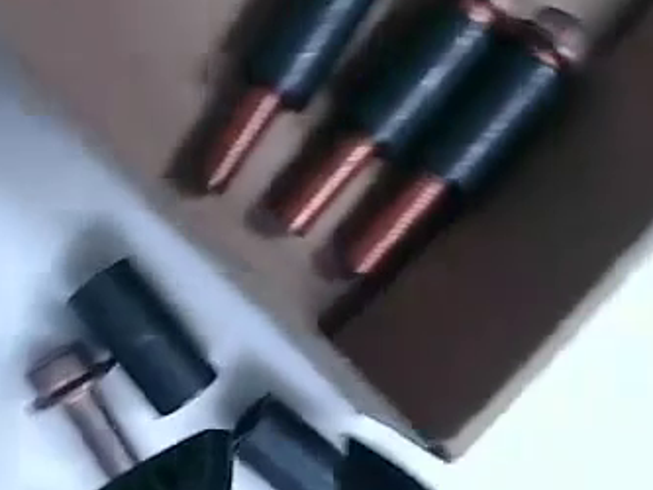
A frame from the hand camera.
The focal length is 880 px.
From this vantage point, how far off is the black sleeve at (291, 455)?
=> About 19.4 cm
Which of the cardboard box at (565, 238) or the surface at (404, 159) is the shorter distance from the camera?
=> The cardboard box at (565, 238)
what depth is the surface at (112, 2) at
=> About 20.4 cm
